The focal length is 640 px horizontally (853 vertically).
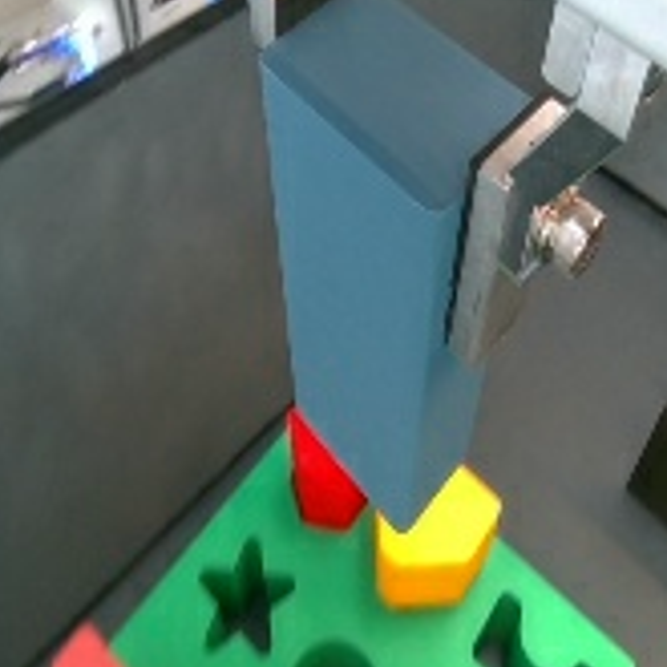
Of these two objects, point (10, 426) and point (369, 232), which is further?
point (10, 426)

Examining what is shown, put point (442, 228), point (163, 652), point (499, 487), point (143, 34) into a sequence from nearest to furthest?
point (442, 228)
point (163, 652)
point (499, 487)
point (143, 34)

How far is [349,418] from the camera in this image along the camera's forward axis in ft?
0.602

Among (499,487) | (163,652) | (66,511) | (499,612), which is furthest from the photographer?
(499,487)

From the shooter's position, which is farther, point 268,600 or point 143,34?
point 143,34

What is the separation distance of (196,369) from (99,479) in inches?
3.32

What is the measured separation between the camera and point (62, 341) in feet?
1.325

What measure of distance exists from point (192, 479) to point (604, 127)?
1.267ft

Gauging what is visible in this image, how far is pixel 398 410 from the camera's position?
0.158 metres

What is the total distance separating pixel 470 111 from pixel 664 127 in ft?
1.820

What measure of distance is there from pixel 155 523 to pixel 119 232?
149 millimetres

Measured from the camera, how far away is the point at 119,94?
0.425m

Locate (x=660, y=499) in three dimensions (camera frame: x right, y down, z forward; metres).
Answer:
(0.227, 0.086, 0.428)

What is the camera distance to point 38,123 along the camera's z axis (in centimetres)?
40.3

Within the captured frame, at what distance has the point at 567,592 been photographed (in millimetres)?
411

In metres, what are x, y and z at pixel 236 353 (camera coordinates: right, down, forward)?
(-0.070, 0.011, 0.465)

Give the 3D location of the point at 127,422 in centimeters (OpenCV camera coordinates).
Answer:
(-13.8, 4.5, 42.5)

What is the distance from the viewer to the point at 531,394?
493 mm

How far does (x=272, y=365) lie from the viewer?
479 mm

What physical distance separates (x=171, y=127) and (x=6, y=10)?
0.526m

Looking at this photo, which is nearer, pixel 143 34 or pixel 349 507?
pixel 349 507

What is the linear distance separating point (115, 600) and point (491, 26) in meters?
0.485

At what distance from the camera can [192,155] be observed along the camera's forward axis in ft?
1.476
